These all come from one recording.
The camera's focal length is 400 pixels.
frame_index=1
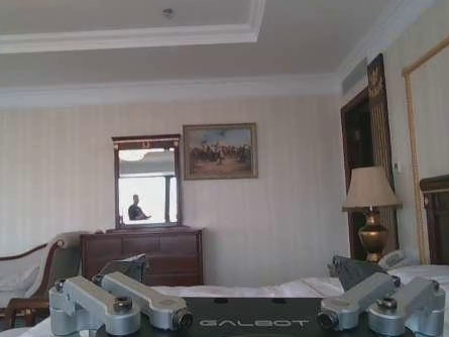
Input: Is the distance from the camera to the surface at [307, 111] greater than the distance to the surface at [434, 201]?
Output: Yep.
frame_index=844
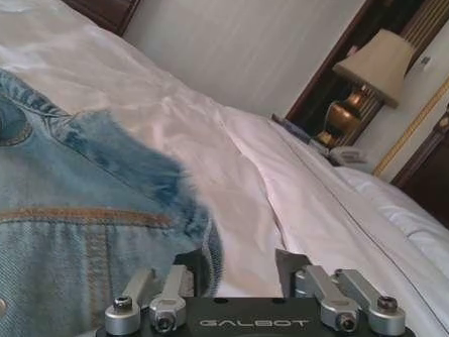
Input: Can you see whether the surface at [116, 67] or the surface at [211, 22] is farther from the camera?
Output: The surface at [211, 22].
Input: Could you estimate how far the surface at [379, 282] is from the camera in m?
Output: 0.54 meters.
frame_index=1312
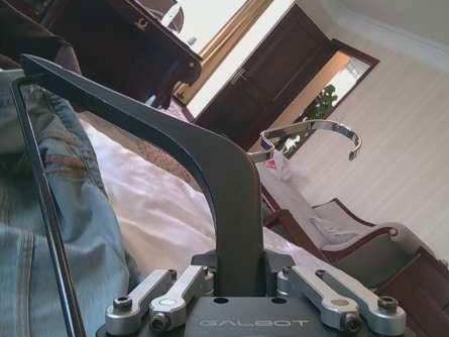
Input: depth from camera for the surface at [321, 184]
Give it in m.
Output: 4.28 meters.
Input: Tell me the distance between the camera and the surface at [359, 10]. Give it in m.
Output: 4.85 meters.
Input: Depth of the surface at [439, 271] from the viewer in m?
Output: 2.68 meters.
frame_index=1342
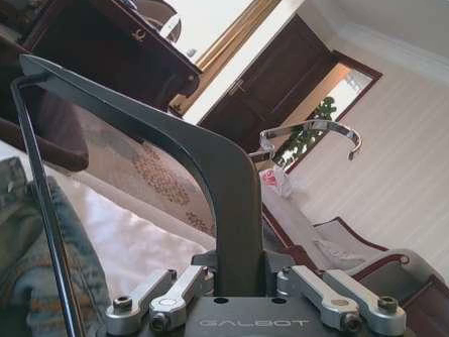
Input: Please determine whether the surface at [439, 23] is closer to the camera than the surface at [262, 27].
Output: Yep.
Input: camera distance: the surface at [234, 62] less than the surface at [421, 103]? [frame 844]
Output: Nope.
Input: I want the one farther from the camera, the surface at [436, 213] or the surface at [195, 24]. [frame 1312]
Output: The surface at [195, 24].
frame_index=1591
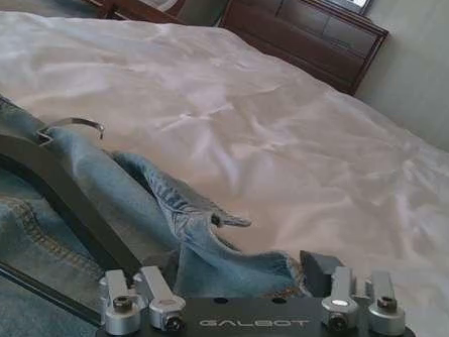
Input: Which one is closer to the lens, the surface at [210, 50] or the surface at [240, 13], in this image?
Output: The surface at [210, 50].
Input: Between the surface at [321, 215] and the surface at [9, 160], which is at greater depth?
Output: The surface at [321, 215].
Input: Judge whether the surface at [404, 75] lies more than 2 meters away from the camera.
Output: Yep.
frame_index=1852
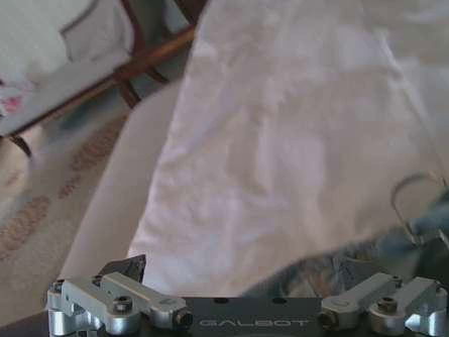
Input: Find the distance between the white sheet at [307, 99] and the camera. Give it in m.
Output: 0.63 meters.
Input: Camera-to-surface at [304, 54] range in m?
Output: 0.73 meters.
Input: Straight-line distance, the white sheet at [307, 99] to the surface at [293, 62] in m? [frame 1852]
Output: 0.15 meters.
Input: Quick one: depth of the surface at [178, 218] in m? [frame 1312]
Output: 0.81 meters.
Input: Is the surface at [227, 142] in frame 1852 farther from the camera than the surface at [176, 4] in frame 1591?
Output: Nope.
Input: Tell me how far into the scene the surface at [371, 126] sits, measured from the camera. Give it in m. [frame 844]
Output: 2.43 meters.
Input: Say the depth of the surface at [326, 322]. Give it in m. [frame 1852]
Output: 0.13 meters.
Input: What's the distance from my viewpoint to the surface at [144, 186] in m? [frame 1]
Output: 4.22 meters.
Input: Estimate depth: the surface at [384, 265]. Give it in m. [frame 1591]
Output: 0.48 meters.
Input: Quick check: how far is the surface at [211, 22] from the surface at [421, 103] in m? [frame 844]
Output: 1.81 meters.
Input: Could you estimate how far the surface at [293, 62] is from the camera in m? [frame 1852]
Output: 0.74 meters.
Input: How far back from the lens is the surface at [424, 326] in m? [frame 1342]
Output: 2.58 meters.
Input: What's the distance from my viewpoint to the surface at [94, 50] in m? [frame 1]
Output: 3.41 meters.
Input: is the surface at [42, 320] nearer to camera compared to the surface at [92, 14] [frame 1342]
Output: Yep.
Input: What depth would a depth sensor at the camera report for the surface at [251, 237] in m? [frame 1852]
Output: 0.50 meters.
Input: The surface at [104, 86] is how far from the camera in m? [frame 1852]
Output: 3.02 meters.
